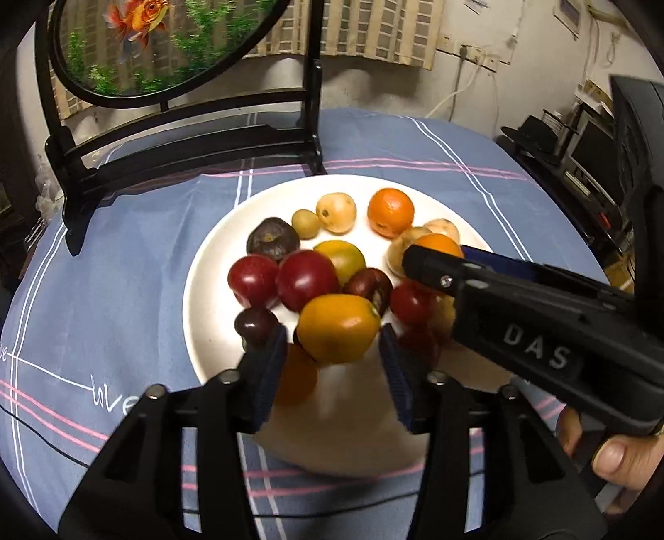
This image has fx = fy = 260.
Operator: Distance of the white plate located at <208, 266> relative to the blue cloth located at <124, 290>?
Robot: 4.0 in
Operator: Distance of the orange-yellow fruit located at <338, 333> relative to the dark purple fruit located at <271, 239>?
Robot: 4.8 in
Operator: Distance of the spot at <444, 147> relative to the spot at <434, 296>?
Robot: 12.6 in
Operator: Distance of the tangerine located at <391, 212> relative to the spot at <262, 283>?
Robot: 4.9 in
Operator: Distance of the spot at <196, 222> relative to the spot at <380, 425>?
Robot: 9.6 in
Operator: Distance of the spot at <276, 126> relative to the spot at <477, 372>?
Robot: 17.1 in
